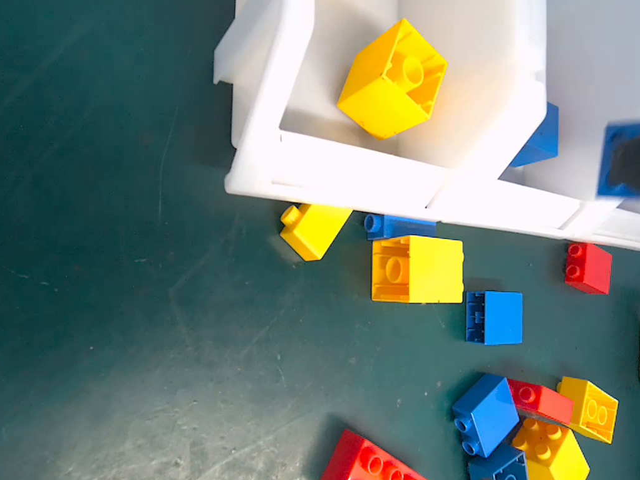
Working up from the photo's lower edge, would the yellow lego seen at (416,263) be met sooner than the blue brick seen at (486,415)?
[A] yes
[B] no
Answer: B
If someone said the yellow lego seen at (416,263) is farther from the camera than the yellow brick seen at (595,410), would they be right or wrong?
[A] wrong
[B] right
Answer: A
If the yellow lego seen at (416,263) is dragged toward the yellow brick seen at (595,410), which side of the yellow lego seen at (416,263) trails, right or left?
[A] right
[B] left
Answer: B
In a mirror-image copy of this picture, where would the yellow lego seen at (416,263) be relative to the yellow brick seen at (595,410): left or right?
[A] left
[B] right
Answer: B
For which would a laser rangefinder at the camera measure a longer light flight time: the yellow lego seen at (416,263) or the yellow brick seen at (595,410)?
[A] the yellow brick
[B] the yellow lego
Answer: A
